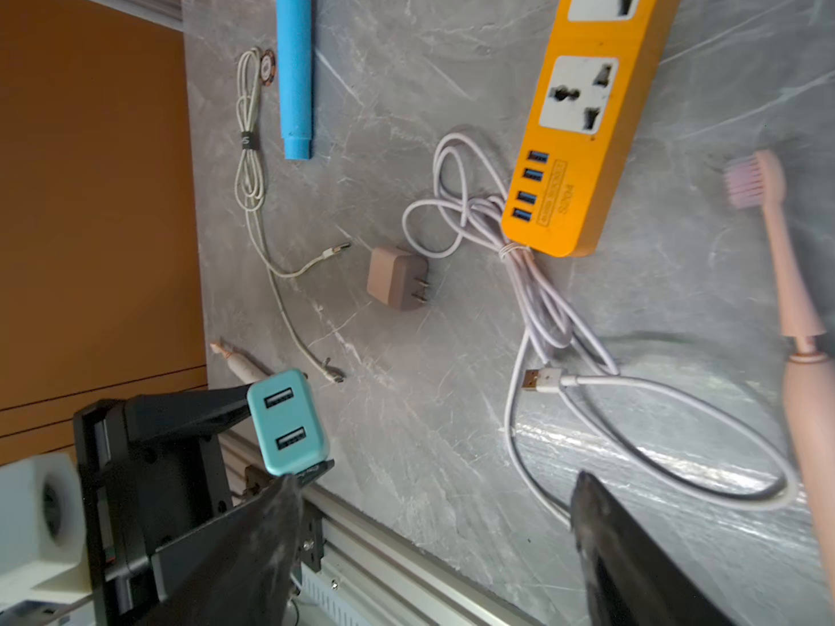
Straight-line range from the fingertips to the toothbrush: 0.163 meters.
The Euclidean distance from the gripper fingertips to the tan adapter is 0.219 meters.
